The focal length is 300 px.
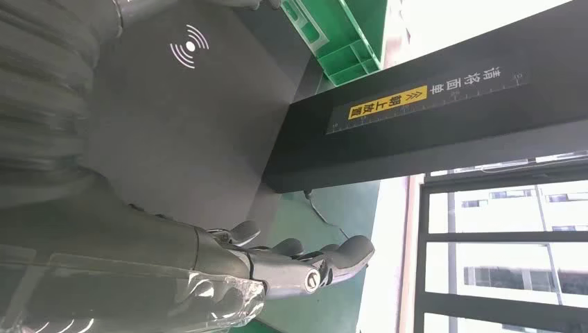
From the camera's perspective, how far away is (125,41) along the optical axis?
278 millimetres

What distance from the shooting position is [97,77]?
25.4 cm
